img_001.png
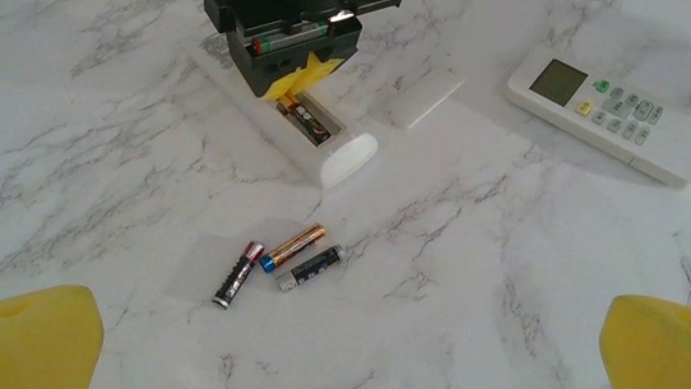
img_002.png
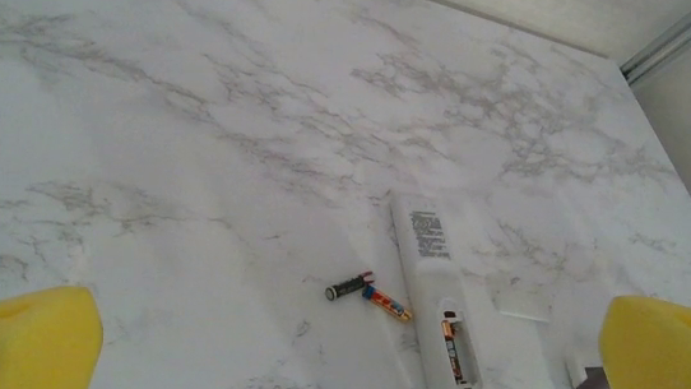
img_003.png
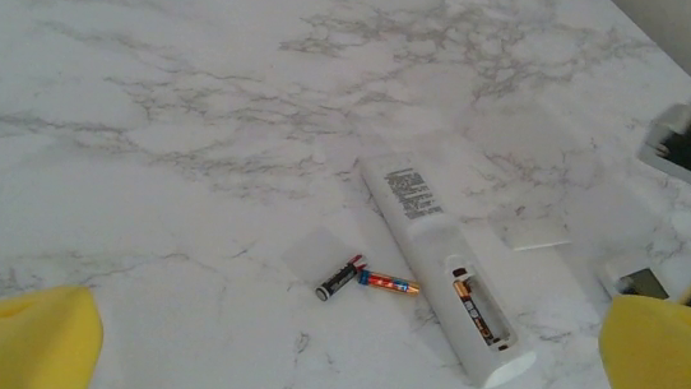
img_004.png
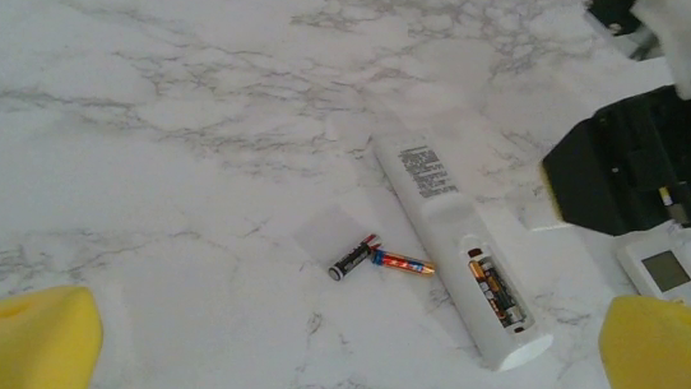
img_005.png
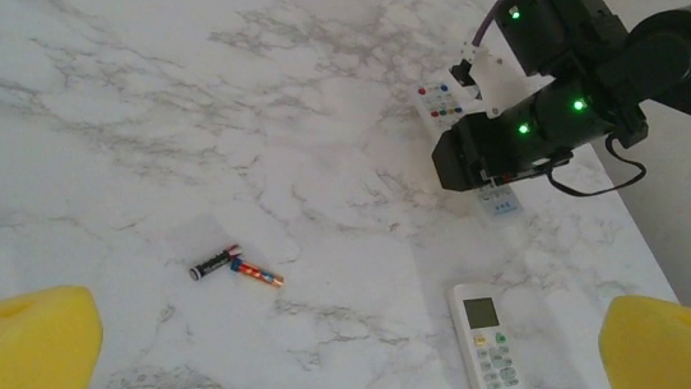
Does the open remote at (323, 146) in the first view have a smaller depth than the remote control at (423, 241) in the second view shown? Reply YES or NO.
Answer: YES
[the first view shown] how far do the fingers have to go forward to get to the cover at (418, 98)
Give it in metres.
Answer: 0.269
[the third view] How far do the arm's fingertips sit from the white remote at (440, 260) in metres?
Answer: 0.267
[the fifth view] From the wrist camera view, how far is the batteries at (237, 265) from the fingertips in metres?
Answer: 0.307
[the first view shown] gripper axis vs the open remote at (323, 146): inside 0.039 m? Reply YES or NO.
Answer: NO
